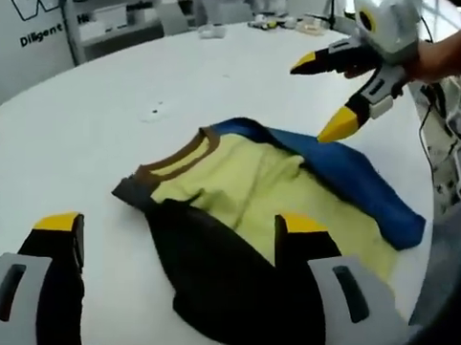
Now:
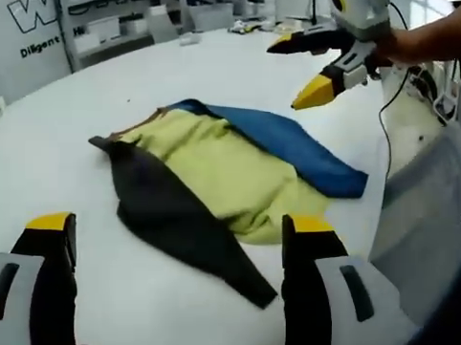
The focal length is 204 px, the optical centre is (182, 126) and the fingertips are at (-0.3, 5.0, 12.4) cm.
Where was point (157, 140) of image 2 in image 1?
[225, 196]
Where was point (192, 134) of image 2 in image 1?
[259, 175]
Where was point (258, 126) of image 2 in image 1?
[333, 165]
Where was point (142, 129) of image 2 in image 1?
[197, 173]
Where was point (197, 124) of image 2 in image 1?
[262, 159]
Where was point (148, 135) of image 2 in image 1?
[212, 188]
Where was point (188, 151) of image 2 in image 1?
[264, 207]
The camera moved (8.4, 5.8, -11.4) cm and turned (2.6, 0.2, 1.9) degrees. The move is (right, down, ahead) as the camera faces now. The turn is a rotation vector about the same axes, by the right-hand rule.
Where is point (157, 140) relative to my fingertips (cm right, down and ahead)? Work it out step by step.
In image 1: (225, 196)
Lens distortion: small
Without the rotation = (225, 196) rotated by (-2.6, -0.2, -1.9) degrees = (227, 205)
Parallax in x = 227 - 157 = 70 px
Pixels from centre = 227 - 182 = 45 px
Depth = (focal length × move right - pixels from centre × move ahead) / parallax = (204 × 8.4 - 45 × (-11.4)) / 70 = (1713.6 - (-513)) / 70 = 2226.6 / 70 = 31.8 cm
Right of the camera ≈ -4.0 cm
Down from the camera ≈ 2.0 cm
From the fingertips = (right, down, depth) - fingertips = (-4.0, 2.0, 31.8) - (-0.3, 5.0, 12.4) = (-3.7, -3.0, 19.4) cm
Would the fingertips close on that exact spot? no
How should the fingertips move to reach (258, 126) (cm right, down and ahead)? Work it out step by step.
In image 1: (333, 165)
Lens distortion: too large to triangulate
Estimated depth ≈ 33.3 cm
Right of the camera ≈ 13.0 cm
Down from the camera ≈ -0.1 cm
From the fingertips = (right, down, depth) - fingertips = (13.0, -0.1, 33.3) - (-0.3, 5.0, 12.4) = (13.3, -5.1, 20.9) cm
Would the fingertips close on that exact spot? no
